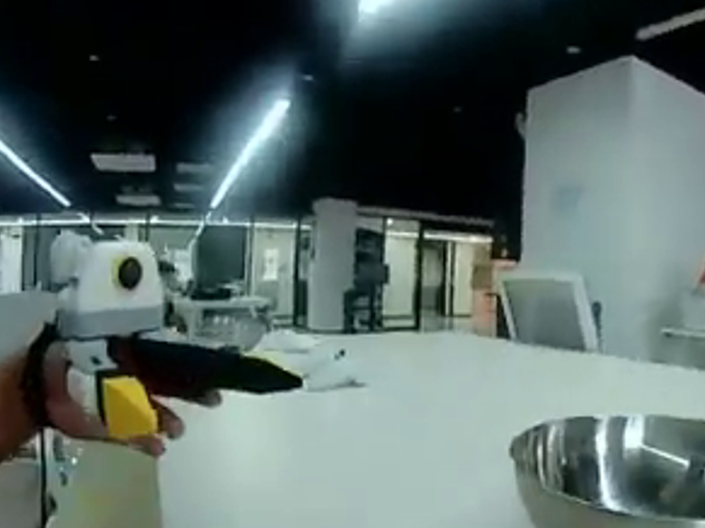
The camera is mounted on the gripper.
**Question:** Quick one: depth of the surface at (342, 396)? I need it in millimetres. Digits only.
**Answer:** 862

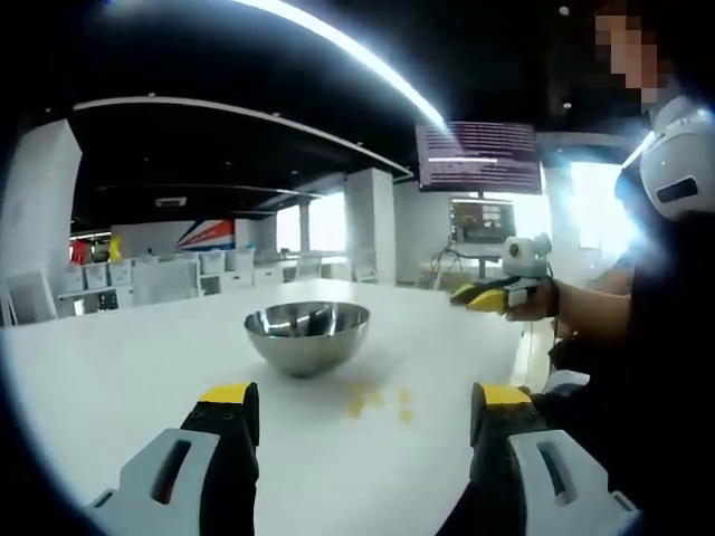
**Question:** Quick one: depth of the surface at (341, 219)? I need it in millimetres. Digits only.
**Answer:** 5222

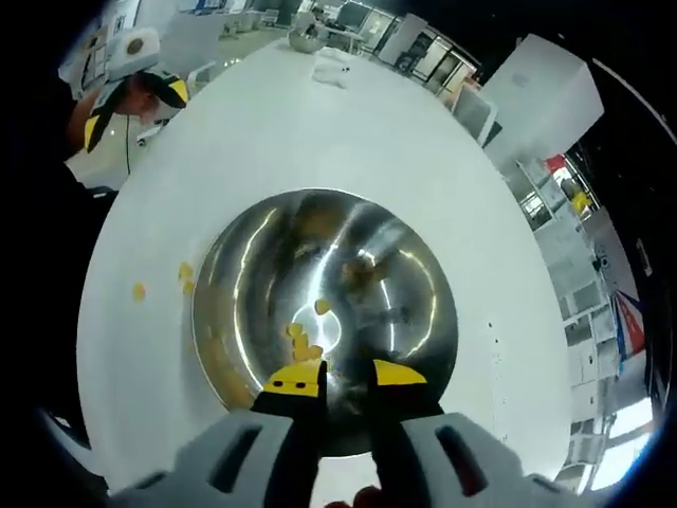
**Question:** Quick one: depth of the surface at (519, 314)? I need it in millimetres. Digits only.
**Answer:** 385

